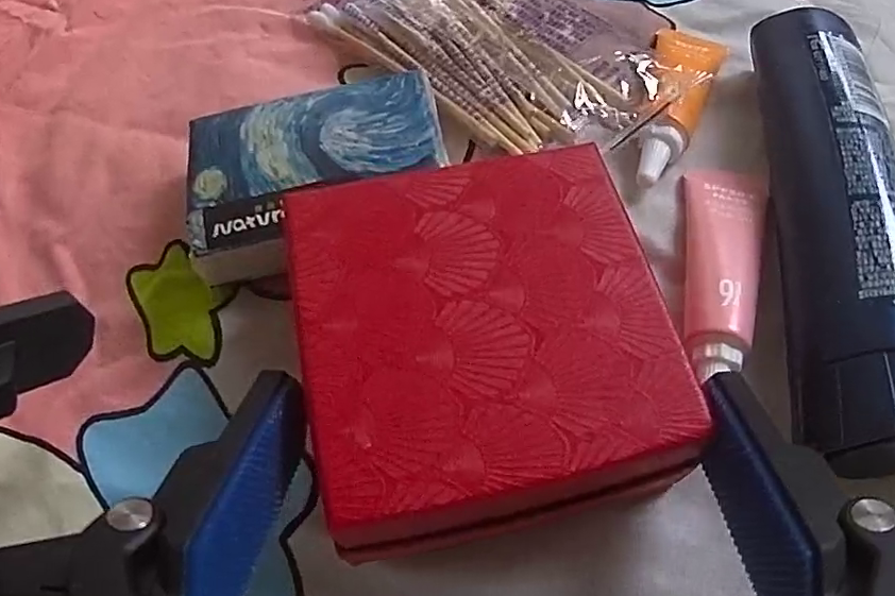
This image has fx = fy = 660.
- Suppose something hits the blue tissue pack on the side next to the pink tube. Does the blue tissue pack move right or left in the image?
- Left
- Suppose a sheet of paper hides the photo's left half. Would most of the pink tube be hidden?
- No
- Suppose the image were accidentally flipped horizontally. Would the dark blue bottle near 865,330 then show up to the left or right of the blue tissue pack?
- Left
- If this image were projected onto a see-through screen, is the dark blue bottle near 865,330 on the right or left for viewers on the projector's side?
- Right
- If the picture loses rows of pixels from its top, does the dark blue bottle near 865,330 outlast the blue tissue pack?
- Yes
